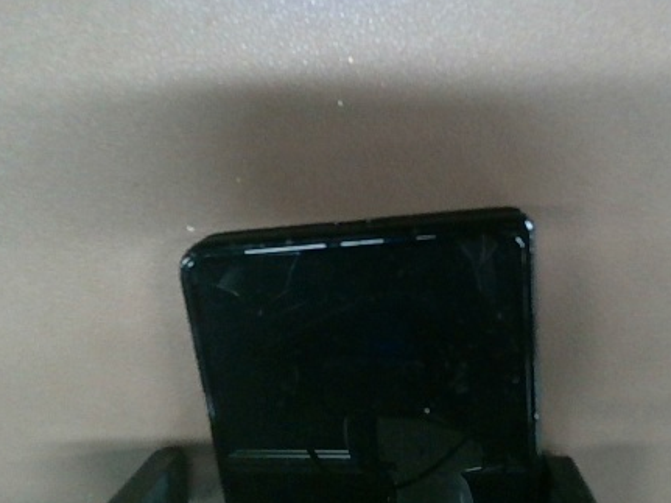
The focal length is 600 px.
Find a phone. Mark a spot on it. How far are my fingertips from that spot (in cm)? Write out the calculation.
Where the fingertips would meet: at (369, 469), depth ≈ 16.4 cm
Phone: at (365, 348), depth ≈ 12.7 cm
Ahead = object depth − fingertip depth = 12.7 − 16.4 = -3.7 cm
Right of the fingertips ≈ 0.2 cm
Down from the fingertips ≈ -3.9 cm
Distance = √(ahead² + right² + down²) = √((-3.7)² + 0.2² + (-3.9)²) = 5.4 cm
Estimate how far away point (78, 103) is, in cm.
11.8
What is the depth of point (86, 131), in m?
0.12
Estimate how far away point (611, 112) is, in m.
0.12
